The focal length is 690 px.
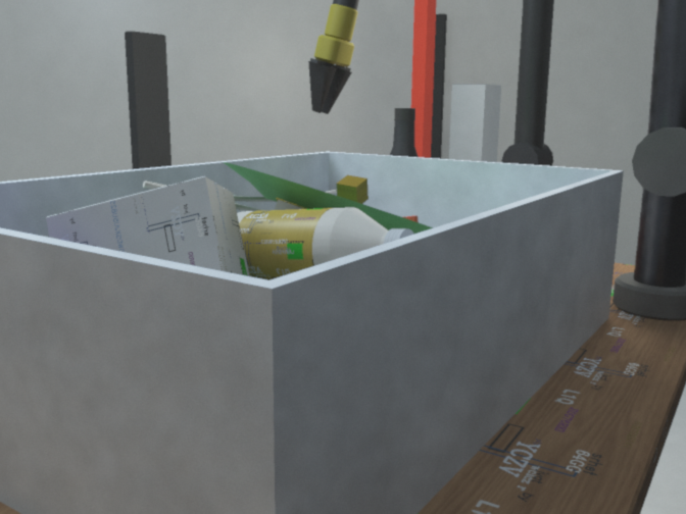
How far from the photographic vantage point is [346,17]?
1.142 meters

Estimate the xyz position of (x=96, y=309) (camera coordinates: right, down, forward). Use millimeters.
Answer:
(-119, 25, 337)

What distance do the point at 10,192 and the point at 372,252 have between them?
0.391m

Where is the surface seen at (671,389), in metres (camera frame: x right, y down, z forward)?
(0.286, 0.115, 0.597)

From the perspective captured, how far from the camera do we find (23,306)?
373mm

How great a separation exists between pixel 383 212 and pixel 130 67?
164.0cm

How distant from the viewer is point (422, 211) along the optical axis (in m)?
0.897

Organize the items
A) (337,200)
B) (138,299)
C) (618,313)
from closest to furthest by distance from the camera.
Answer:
(138,299), (337,200), (618,313)

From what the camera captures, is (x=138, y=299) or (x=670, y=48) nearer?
(x=138, y=299)

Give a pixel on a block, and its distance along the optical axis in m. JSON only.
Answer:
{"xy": [353, 189], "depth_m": 0.800}

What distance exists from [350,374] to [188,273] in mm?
91

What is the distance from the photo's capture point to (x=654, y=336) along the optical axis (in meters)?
0.733

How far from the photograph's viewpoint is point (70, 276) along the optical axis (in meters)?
0.344

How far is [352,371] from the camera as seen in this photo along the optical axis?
0.331m

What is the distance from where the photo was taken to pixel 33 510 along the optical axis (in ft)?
1.335

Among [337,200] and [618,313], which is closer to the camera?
[337,200]

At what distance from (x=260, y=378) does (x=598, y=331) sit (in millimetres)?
557

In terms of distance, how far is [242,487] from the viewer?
0.990 feet
